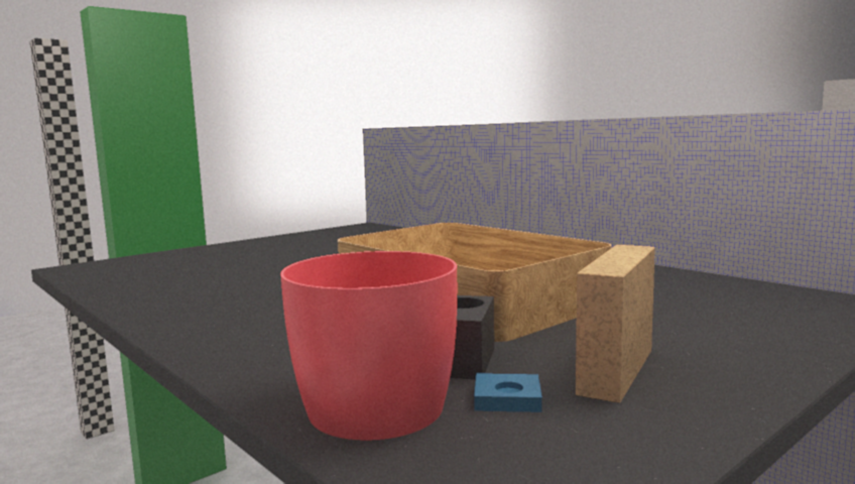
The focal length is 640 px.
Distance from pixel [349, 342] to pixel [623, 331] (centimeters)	27.9
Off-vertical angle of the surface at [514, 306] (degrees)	0
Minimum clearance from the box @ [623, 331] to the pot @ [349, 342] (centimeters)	12.4
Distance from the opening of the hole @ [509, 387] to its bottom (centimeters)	0.7
